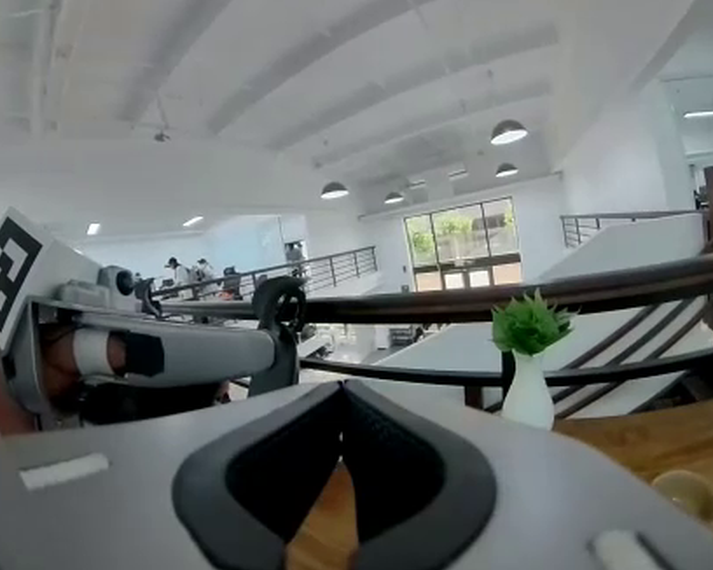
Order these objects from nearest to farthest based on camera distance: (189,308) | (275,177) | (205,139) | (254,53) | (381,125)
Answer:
(189,308), (254,53), (205,139), (381,125), (275,177)

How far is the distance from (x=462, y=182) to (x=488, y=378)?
6146mm

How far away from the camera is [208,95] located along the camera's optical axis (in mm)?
2887

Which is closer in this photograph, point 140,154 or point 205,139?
point 140,154

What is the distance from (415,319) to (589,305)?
0.42 meters

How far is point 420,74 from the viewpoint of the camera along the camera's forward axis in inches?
128.19

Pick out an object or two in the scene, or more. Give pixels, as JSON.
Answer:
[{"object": "bowl", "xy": [684, 493]}]

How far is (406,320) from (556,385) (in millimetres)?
421

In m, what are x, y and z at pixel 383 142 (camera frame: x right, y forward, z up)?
(0.564, 4.853, 2.855)

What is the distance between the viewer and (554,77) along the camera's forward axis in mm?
3128

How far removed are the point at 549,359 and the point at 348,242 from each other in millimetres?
4777

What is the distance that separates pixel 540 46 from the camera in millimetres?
2521

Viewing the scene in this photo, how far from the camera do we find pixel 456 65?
307.2 cm

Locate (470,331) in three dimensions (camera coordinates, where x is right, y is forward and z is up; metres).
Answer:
(0.950, 2.124, -0.397)

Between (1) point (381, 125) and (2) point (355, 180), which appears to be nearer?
(1) point (381, 125)

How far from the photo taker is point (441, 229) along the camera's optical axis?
581.3 centimetres

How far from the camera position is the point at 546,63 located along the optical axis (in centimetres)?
284.3

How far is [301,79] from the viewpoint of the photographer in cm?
309.4
